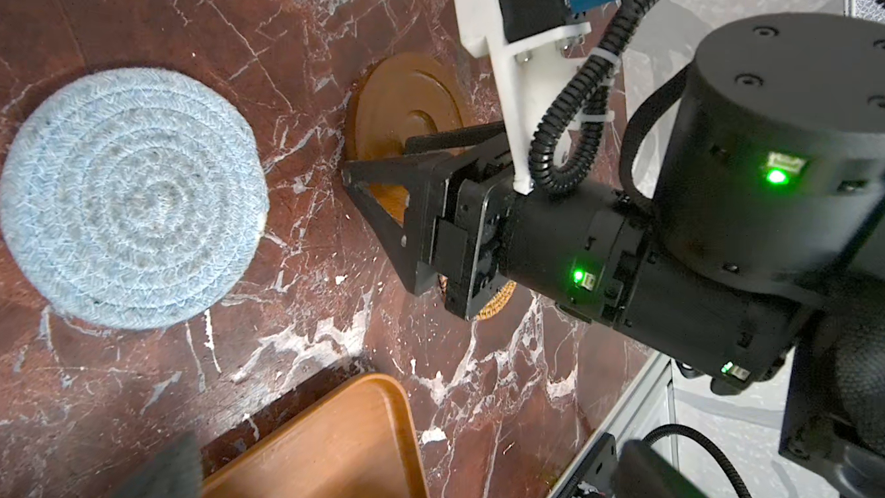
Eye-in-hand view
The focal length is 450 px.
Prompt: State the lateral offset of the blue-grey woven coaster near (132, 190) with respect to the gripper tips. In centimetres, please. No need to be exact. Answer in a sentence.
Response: The TCP must translate sideways to align with the blue-grey woven coaster near (132, 190), by 12 centimetres left.

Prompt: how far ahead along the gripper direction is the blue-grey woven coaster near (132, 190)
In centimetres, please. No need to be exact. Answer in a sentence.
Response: The approach-axis offset between the TCP and the blue-grey woven coaster near (132, 190) is 12 centimetres.

